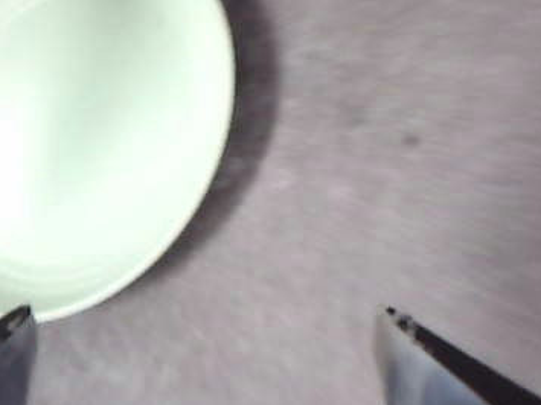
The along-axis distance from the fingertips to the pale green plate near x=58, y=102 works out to 22.5 centimeters.
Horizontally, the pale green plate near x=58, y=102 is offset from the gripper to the left.
